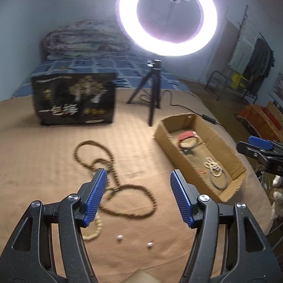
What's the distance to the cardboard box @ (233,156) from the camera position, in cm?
I'd estimate 33.3cm.
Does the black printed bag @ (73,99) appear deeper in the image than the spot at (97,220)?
yes
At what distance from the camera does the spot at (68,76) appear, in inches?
Its depth is about 10.3in.
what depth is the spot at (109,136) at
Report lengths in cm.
Depth: 35.1cm.
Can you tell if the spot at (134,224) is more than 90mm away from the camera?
yes
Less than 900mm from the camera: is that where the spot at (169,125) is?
yes
